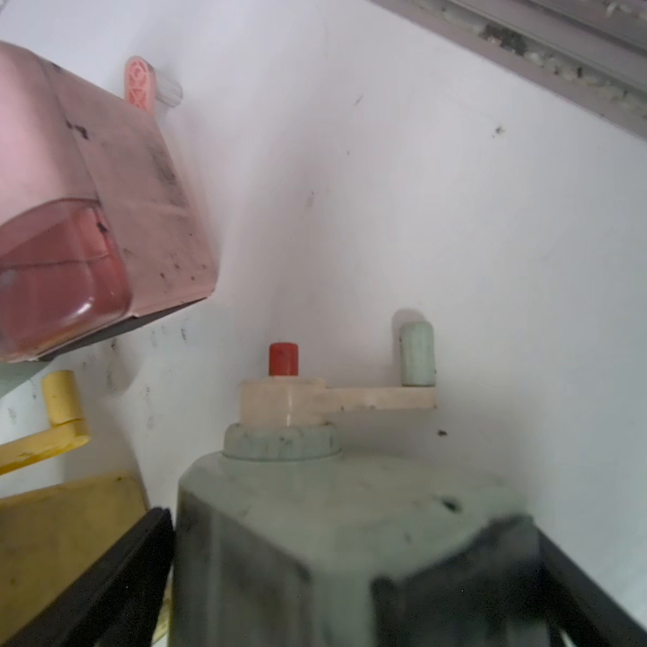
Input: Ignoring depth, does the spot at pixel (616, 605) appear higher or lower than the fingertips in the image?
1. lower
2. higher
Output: 1
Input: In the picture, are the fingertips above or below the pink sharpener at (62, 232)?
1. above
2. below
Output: 2
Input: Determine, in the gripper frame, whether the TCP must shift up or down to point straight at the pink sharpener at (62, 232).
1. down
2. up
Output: 2
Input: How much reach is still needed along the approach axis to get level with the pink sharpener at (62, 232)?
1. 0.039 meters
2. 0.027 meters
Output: 1
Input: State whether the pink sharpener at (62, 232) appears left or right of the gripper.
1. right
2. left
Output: 2
